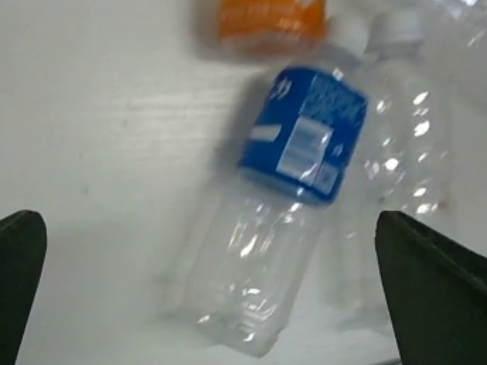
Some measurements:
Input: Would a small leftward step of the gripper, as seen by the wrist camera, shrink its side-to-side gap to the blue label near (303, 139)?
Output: no
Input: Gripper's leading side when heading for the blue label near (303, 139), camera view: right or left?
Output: right
